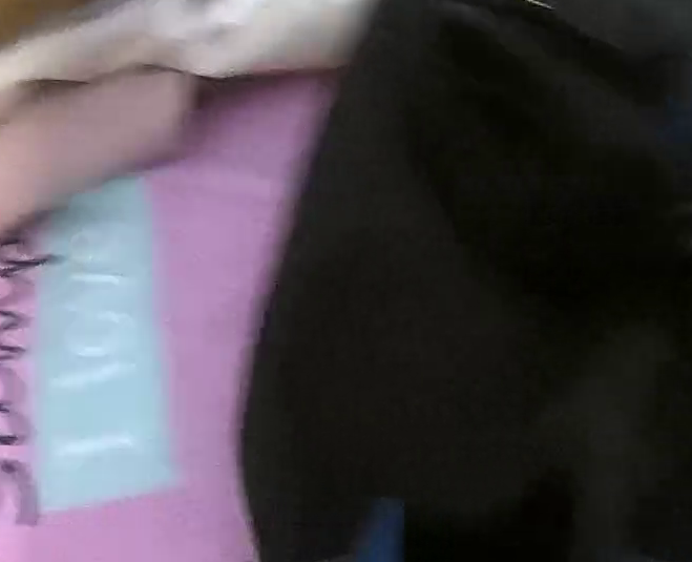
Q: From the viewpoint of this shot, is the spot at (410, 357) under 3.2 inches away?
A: No
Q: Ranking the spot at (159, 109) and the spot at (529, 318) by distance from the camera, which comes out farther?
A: spot at (159, 109)
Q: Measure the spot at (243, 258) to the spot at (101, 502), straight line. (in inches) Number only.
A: 3.4
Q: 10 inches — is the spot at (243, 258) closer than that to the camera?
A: Yes
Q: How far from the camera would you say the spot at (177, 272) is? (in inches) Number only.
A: 8.4
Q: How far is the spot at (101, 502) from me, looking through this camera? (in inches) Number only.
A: 6.7
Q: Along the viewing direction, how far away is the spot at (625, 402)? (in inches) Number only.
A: 5.3
